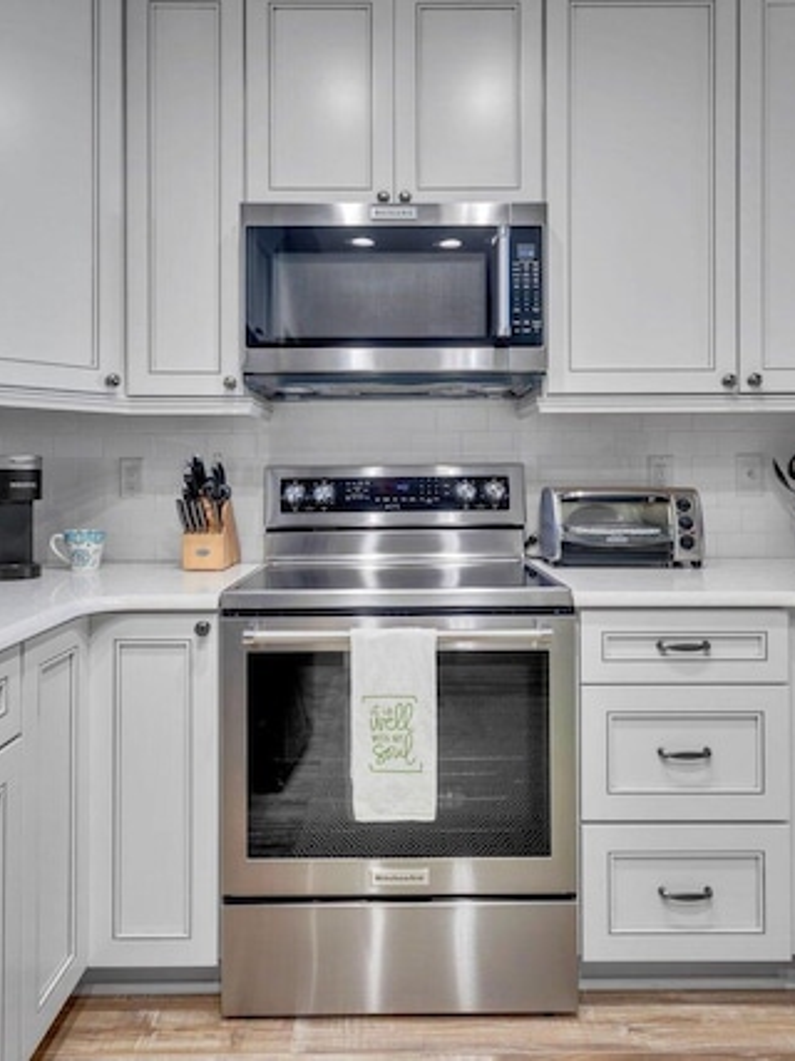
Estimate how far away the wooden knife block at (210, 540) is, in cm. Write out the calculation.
Endpoints: (210, 502), (210, 572)
Physical size: about 18.0 cm
Apparent size = 572 - 502 = 70 px
Focal length: about 840 px
Depth = focal length * physical size / apparent size = 840 * 18.0 / 70 = 216.0 cm
